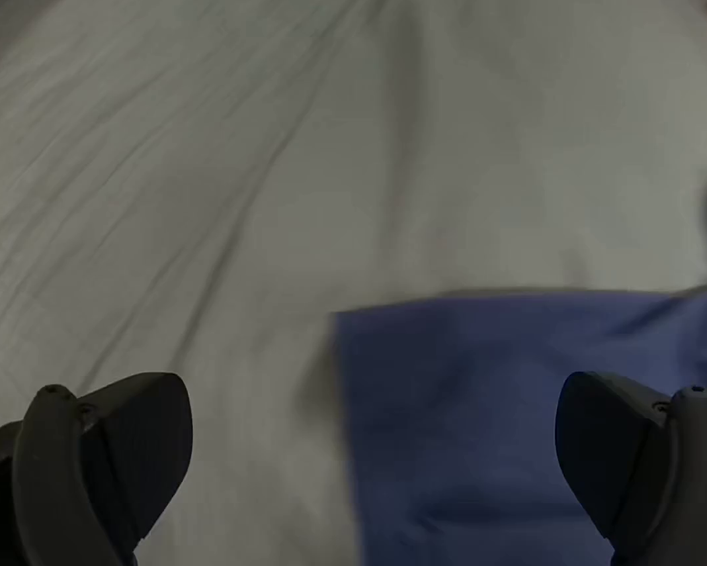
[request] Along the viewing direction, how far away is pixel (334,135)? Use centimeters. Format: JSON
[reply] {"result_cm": 19}
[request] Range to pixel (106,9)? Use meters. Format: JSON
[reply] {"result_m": 0.23}
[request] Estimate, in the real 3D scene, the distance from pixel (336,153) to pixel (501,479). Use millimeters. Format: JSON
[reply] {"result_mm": 167}
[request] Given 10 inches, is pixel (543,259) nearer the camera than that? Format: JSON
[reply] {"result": true}
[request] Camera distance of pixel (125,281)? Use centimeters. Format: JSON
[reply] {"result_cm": 15}
